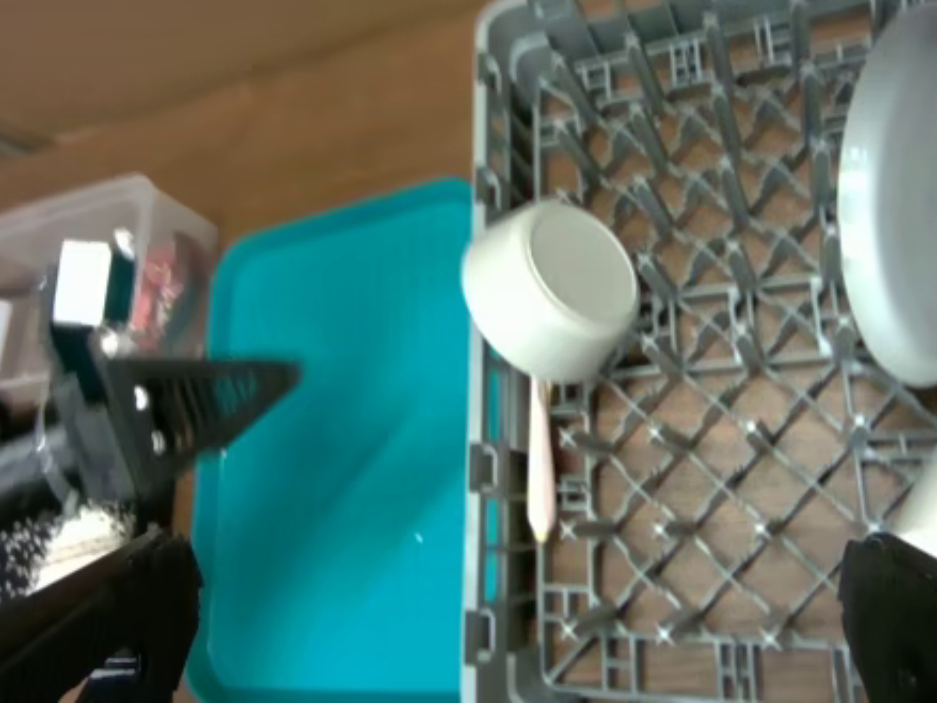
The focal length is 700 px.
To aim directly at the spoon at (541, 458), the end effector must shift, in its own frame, down.
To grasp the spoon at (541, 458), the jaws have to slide right.
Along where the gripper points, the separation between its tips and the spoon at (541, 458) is 12.0 in.
